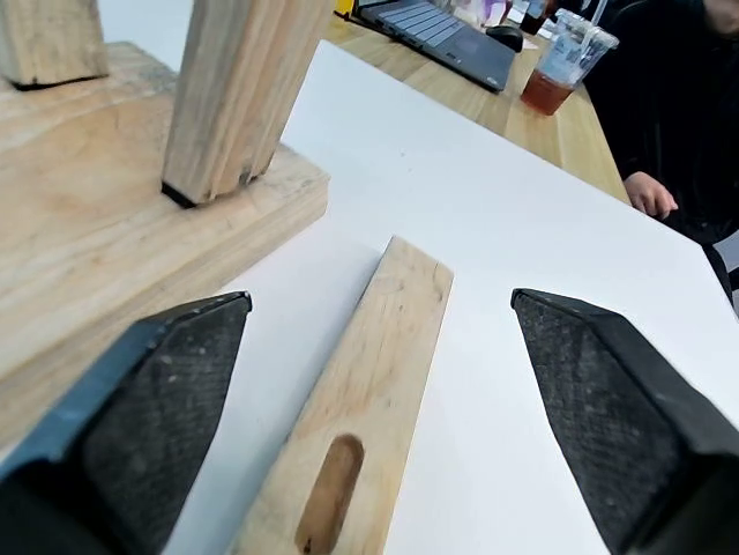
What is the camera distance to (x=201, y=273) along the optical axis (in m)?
0.14

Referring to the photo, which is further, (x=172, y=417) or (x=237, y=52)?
(x=237, y=52)

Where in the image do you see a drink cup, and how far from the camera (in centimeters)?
(567,65), 51.3 centimeters

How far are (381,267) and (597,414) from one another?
11.6 cm

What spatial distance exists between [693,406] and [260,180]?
0.17 metres

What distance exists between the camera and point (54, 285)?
0.11m

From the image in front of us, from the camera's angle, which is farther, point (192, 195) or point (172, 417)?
point (192, 195)

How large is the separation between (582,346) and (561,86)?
2.045 feet

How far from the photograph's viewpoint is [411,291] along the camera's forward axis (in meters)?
0.16

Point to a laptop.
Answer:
[434, 29]

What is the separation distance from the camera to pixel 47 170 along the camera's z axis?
5.17 inches

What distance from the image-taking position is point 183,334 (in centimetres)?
6.8

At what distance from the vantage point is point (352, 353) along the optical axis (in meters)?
0.13

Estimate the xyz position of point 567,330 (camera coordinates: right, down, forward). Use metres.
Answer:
(0.040, 0.009, 0.074)

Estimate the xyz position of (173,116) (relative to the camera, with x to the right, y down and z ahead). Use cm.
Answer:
(-7.2, -6.0, 12.3)

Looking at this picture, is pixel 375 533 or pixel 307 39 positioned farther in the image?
pixel 307 39

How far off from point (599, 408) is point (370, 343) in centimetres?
8.5

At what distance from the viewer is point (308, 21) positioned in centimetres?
12.4

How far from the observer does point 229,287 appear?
161 mm
